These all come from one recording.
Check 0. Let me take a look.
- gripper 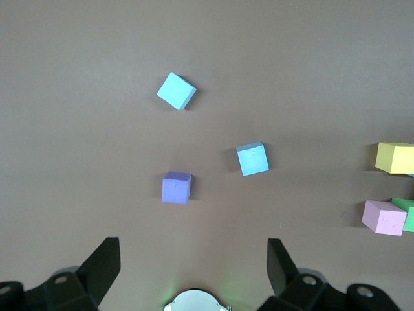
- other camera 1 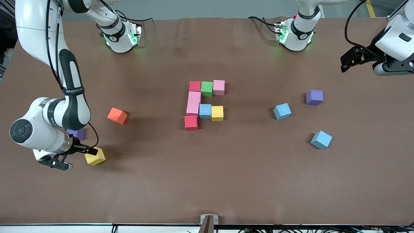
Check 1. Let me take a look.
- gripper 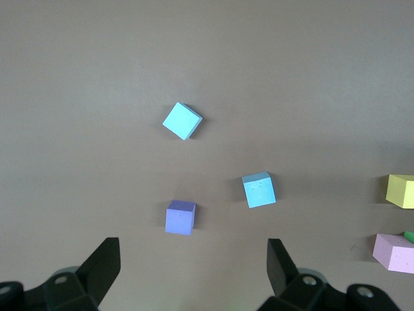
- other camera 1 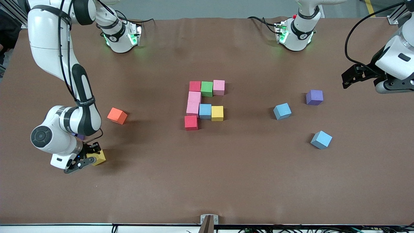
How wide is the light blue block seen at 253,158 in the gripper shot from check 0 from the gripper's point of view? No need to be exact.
6 cm

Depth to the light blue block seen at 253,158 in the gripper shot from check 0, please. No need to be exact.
57 cm

